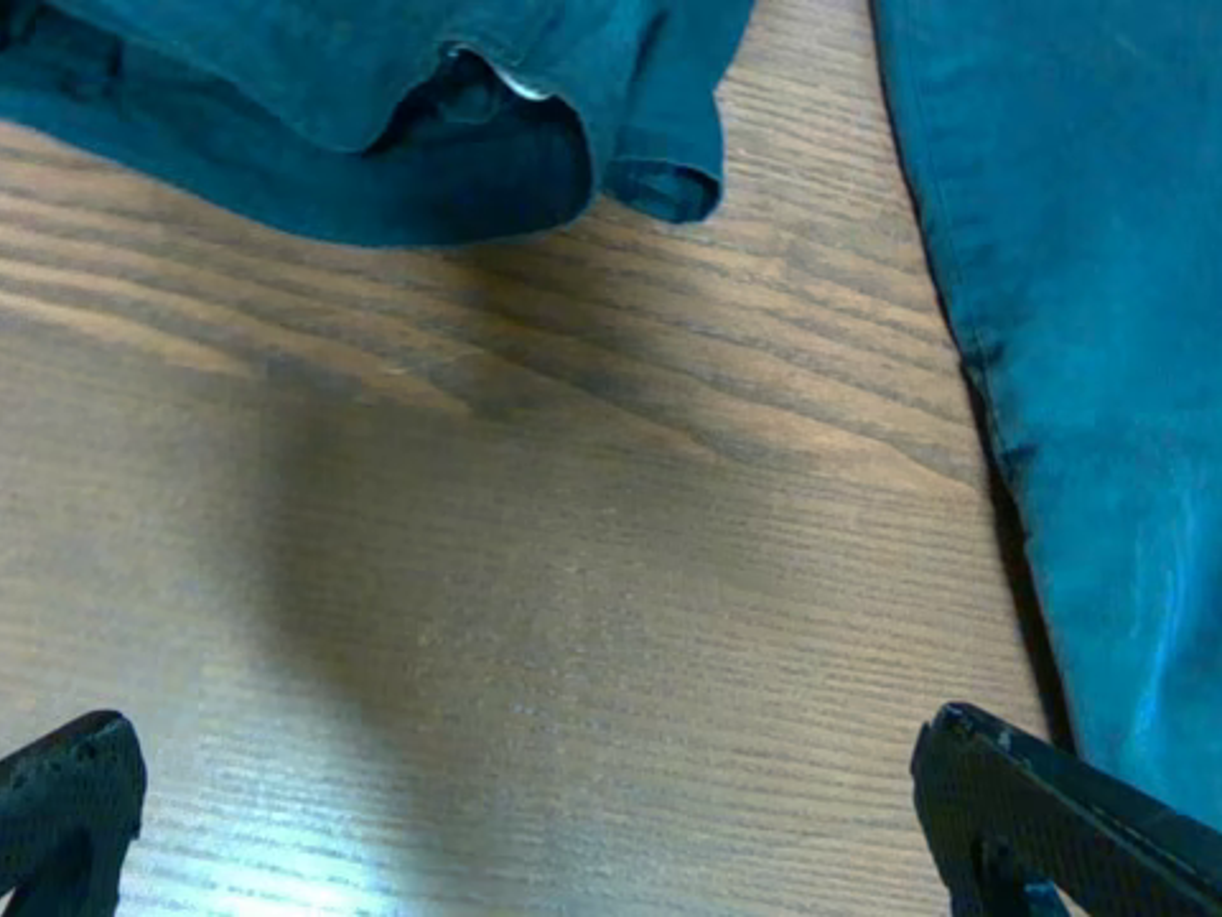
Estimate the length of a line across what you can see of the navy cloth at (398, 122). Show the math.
Actual span ≈ 18.1 cm
Endpoints: (16, 122), (716, 122)
Span in the image = 716 - 16 = 700 px
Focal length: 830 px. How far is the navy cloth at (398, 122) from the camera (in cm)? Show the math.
Distance from the camera = focal length · actual span / span in the image = 830 · 18.1 / 700 = 21.5 cm
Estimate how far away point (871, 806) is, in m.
0.228
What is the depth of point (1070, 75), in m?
0.286
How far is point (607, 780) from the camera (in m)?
0.220
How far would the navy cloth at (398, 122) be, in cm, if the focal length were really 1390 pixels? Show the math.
Distance from the camera = focal length · actual span / span in the image = 1390 · 18.1 / 700 = 35.9 cm
